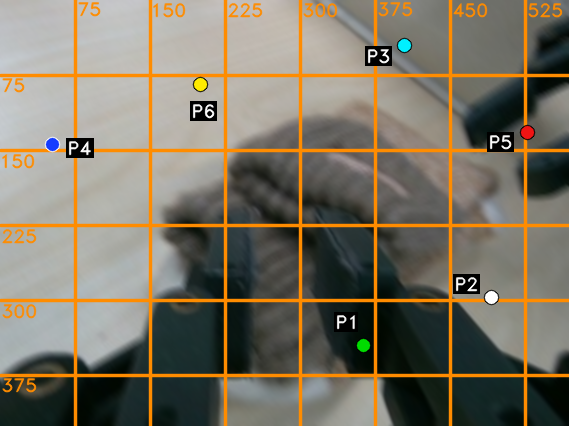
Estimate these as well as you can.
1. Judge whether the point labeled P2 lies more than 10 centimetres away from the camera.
Yes
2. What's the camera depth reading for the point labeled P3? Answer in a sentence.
Looking through the camera, the point labeled P3 is about 34.5 centimetres away.
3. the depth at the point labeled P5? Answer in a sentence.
In this image, the depth of the point labeled P5 is roughly 36.2 centimetres.
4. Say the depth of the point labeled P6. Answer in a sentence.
The distance from the camera to the point labeled P6 is 25.7 centimetres.
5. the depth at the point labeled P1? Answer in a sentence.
The z-distance from the camera to the point labeled P1 is 7.7 centimetres.
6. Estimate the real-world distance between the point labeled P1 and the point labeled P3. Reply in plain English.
Straight-line distance, the point labeled P1 to the point labeled P3: 33.1 centimetres.
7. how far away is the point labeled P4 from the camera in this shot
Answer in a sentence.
In camera coordinates, the point labeled P4 has a depth of 19.3 centimetres.
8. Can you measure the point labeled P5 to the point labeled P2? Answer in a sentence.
Between the point labeled P5 and the point labeled P2, the distance is 19.9 centimetres.
